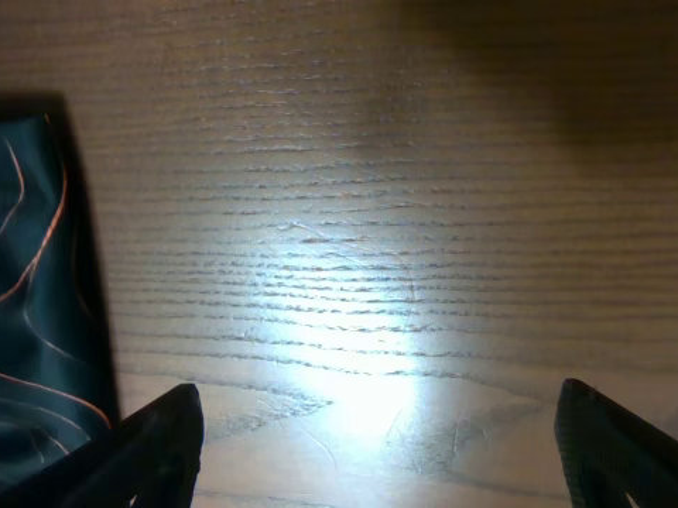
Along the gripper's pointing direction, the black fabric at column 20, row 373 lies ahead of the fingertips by 7.7 cm.
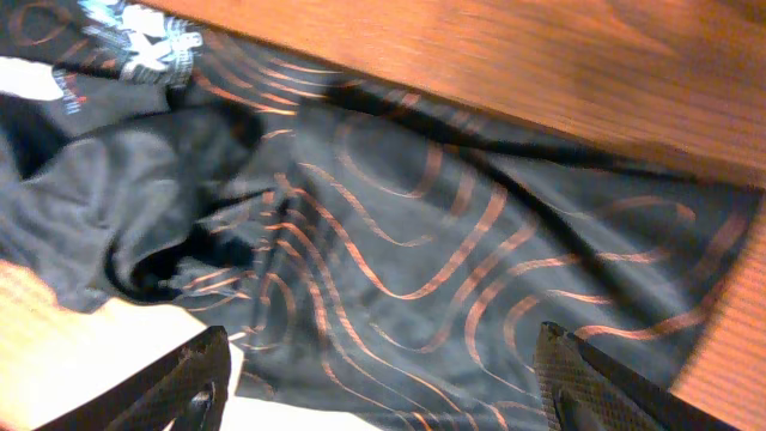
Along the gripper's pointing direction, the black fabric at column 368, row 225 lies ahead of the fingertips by 10.5 cm.
